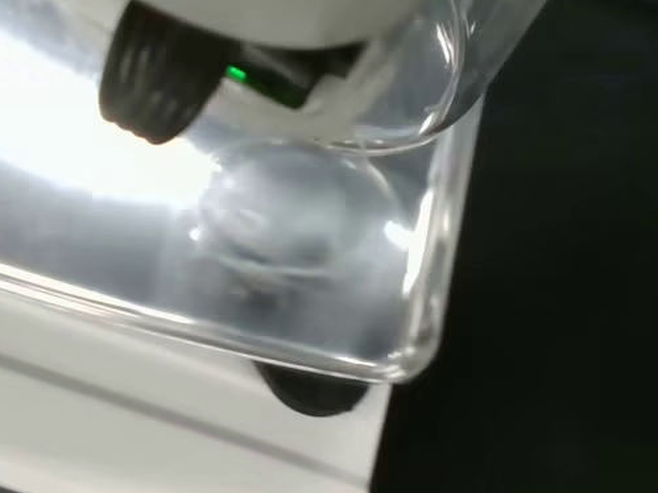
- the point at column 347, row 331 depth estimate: 0.168m.
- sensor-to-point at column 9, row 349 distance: 0.170m.
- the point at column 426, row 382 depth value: 0.246m.
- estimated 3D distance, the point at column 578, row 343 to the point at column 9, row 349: 0.178m.
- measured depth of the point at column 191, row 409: 0.171m.
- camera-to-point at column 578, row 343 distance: 0.268m.
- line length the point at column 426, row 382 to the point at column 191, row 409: 0.095m.
